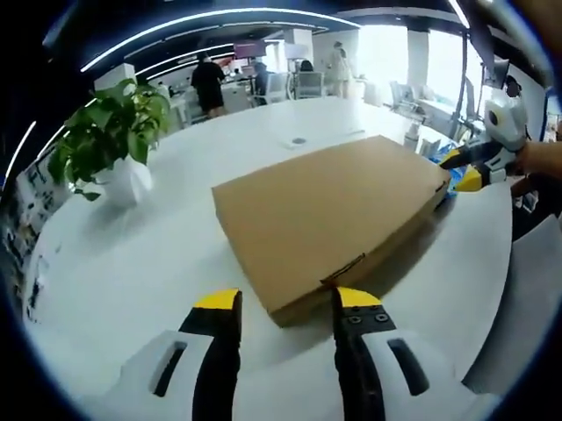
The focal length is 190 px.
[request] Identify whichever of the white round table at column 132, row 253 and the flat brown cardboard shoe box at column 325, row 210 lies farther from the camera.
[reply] white round table
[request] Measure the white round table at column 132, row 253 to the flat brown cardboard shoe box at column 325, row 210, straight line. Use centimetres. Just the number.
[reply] 33.6
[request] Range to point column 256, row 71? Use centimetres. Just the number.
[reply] 229.9
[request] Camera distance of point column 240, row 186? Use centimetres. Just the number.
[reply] 18.8
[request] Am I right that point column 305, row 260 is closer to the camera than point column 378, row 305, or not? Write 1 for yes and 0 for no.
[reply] 0
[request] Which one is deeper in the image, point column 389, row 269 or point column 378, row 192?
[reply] point column 389, row 269
